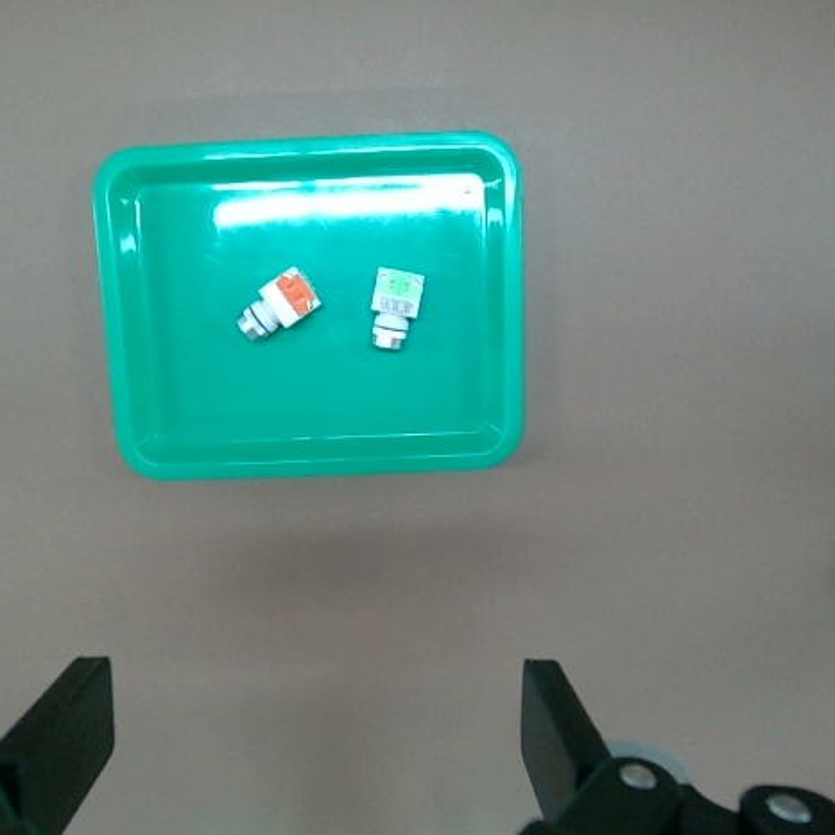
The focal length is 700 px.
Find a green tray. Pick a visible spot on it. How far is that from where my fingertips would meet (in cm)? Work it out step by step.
Where the fingertips would meet: at (320, 675), depth ~ 16.4 cm
Green tray: at (199, 389), depth ~ 58.5 cm
Forward = object depth - fingertip depth = 58.5 - 16.4 = 42.1 cm
Right of the fingertips ~ -12.8 cm
Down from the fingertips ~ -8.2 cm
Straight-line distance = sqrt(forward**2 + right**2 + down**2) = sqrt(42.1**2 + (-12.8)**2 + (-8.2)**2) = 44.8 cm
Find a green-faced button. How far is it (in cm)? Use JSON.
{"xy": [396, 307], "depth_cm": 54.3}
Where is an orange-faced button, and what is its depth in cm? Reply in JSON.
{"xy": [278, 307], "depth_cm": 54.3}
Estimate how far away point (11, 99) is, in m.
0.550
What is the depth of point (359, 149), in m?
0.527
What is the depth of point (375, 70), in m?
0.542
